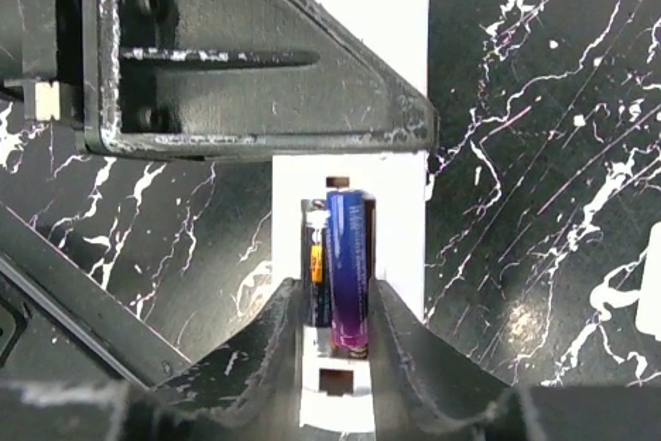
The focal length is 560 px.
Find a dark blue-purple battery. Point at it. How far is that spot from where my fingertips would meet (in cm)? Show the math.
Where the fingertips would meet: pixel (337, 296), depth ≈ 14.9 cm
Dark blue-purple battery: pixel (346, 225), depth ≈ 14.8 cm
Ahead = object depth - fingertip depth = 14.8 - 14.9 = -0.1 cm
Right of the fingertips ≈ 0.2 cm
Down from the fingertips ≈ -1.9 cm
Distance = sqrt(ahead^2 + right^2 + down^2) = sqrt((-0.1)^2 + 0.2^2 + (-1.9)^2) = 1.9 cm
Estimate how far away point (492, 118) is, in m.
0.329
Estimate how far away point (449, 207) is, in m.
0.330
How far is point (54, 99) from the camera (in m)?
0.131
